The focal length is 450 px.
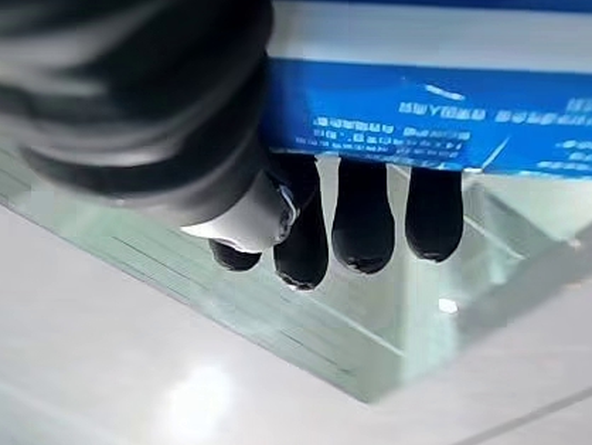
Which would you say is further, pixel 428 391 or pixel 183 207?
pixel 428 391

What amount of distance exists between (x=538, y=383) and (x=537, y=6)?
67.1 centimetres

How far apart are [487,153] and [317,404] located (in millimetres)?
768

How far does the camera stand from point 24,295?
0.774m

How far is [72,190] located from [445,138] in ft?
0.213

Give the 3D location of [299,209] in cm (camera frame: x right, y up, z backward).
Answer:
(0.1, 0.3, -10.4)

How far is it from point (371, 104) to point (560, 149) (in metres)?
0.035

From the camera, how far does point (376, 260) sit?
116 mm

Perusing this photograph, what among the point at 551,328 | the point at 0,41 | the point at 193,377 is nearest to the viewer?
the point at 0,41

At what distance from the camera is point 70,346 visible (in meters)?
0.835

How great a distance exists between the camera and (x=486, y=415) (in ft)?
2.235

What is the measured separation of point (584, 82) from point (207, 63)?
5.9 cm

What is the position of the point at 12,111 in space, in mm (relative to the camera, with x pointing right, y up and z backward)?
(-39, 15, -65)

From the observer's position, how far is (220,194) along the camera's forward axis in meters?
0.083

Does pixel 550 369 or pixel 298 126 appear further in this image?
pixel 550 369

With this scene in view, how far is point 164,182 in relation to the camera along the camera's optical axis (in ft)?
0.248

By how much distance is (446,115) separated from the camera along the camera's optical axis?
7.8 cm

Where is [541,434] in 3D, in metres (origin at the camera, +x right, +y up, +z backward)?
(0.385, -0.332, -0.672)

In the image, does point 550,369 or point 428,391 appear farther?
point 428,391

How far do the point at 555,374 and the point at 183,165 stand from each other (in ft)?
2.211

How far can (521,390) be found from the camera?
2.052 feet

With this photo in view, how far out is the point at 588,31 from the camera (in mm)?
68

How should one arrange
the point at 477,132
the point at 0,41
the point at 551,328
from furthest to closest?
1. the point at 551,328
2. the point at 477,132
3. the point at 0,41
